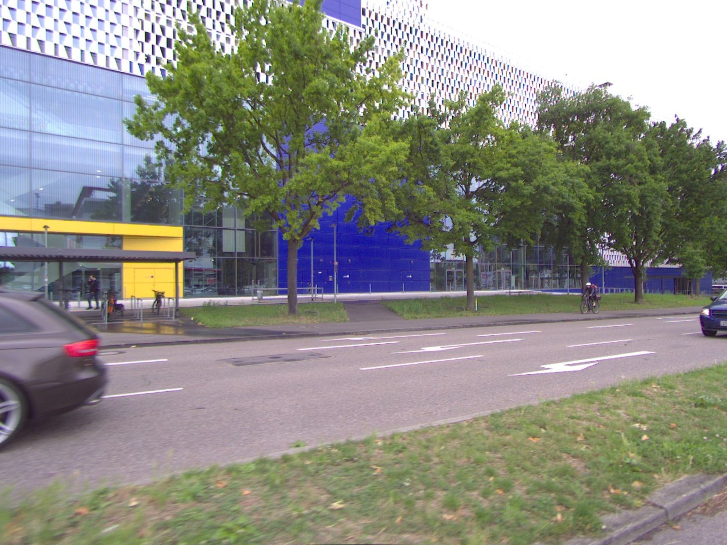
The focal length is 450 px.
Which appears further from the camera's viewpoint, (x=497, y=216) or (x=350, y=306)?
(x=497, y=216)

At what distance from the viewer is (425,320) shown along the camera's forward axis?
18686 millimetres

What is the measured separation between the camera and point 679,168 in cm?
3223

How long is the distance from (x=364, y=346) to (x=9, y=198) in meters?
27.9

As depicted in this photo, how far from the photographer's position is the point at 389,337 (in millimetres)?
13053

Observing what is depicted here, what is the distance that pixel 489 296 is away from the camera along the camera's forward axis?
32677mm

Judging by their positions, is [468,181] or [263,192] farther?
[468,181]

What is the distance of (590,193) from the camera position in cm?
2800

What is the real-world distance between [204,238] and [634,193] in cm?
4114

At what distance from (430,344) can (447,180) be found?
582 inches

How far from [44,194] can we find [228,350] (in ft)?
84.4

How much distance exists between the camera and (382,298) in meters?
28.1

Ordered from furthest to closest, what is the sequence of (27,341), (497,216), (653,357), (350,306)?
(497,216) > (350,306) > (653,357) > (27,341)

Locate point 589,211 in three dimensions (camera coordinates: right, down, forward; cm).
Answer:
(1474, -382, 2937)

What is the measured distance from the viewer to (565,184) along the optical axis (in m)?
24.2

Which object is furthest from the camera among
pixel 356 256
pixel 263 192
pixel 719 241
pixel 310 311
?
pixel 719 241

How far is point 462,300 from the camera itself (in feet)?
97.3

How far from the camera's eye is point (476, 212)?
74.6 feet

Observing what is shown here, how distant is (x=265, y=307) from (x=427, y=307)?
27.7 ft

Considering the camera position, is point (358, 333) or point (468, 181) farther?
point (468, 181)

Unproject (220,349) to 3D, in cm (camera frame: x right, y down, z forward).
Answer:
(-336, 175, 1046)

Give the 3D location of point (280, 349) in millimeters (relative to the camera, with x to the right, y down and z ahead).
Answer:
(-1953, 1743, 10485)

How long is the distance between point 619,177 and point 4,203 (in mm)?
37809
